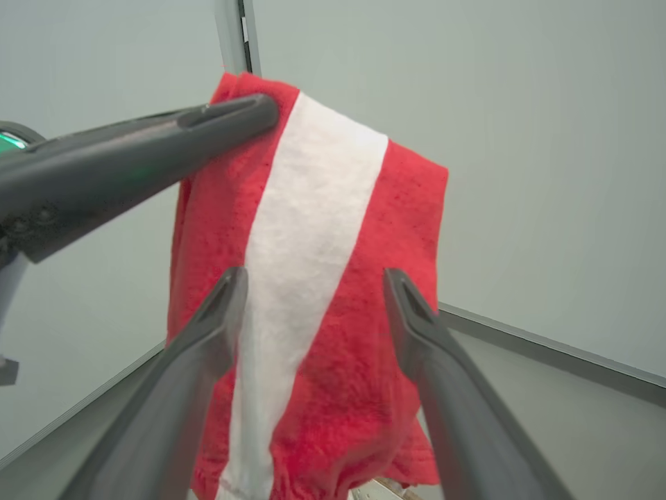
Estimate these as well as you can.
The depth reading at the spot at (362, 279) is 12.6 centimetres.
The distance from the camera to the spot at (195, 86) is 57.4 centimetres.
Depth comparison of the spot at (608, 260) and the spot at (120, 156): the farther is the spot at (608, 260).
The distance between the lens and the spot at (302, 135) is 12.1 centimetres.
